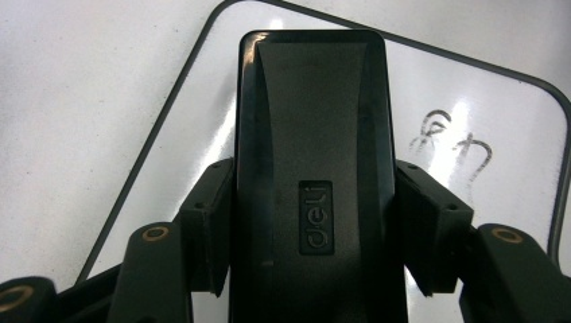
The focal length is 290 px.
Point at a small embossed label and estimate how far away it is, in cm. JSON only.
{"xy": [315, 190], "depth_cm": 7.8}
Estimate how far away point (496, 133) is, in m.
0.118
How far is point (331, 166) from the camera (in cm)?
8.0
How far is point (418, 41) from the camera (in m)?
0.132
